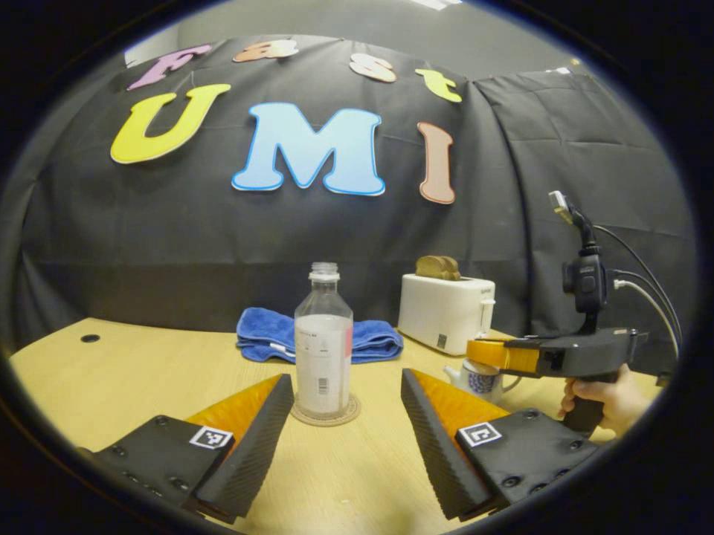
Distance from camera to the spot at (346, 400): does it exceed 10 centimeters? Yep.
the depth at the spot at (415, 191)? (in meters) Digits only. 0.629
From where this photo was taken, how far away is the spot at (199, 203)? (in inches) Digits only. 18.9
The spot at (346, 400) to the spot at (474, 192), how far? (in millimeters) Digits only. 777
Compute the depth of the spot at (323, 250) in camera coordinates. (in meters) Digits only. 0.554
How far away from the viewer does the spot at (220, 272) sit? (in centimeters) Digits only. 50.1
